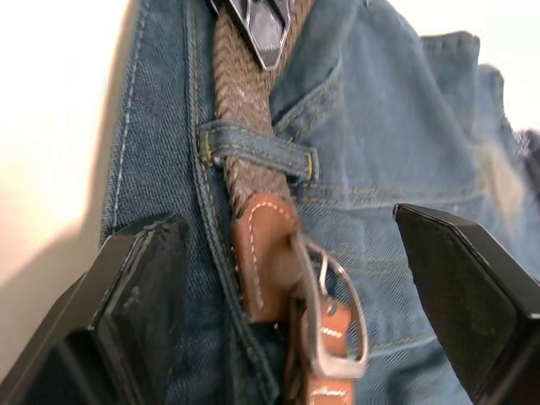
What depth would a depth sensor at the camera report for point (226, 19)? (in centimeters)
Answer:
Approx. 12.2 centimeters
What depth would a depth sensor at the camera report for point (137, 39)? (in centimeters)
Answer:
Approx. 11.0 centimeters
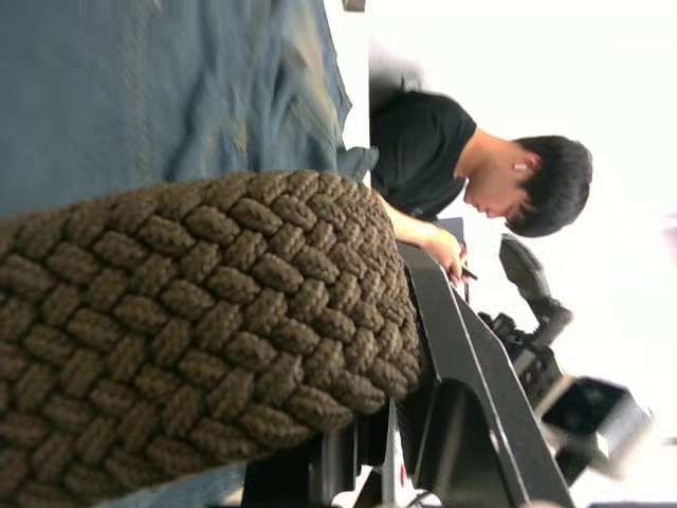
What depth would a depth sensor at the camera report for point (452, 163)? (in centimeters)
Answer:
Approx. 90.5 centimeters
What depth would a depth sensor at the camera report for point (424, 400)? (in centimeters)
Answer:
Approx. 6.2 centimeters
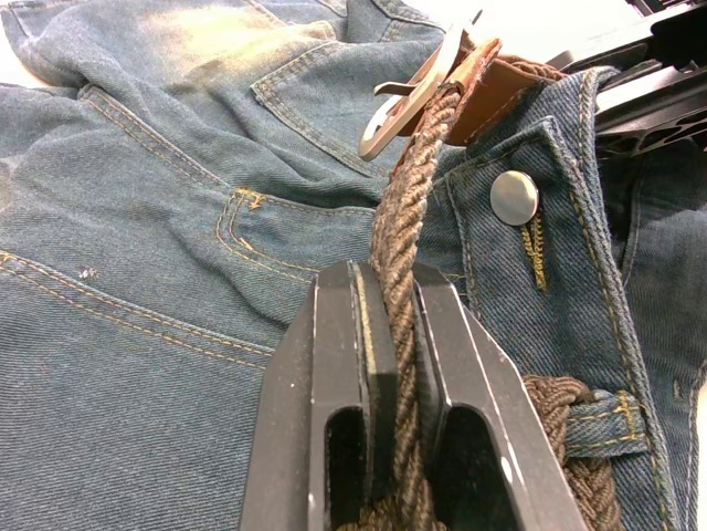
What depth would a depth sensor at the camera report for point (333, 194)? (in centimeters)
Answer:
Approx. 22.8 centimeters
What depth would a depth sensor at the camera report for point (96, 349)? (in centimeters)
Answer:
Approx. 16.8 centimeters
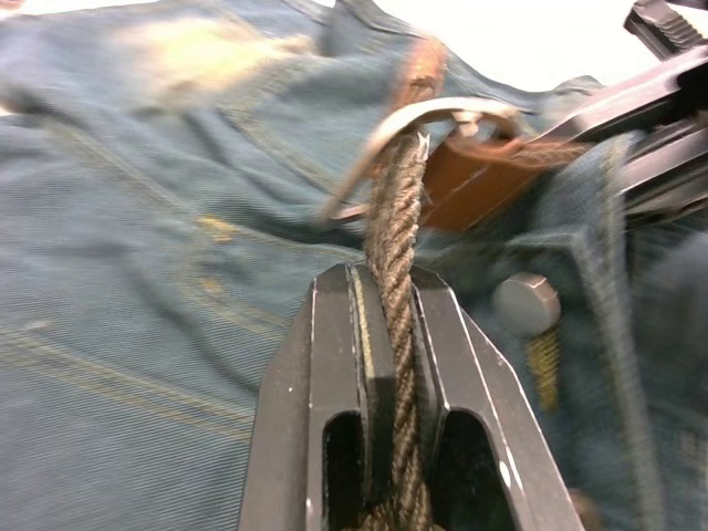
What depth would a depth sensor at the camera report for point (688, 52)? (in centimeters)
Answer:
Approx. 12.2 centimeters
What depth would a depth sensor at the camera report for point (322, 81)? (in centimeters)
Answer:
Approx. 28.6 centimeters
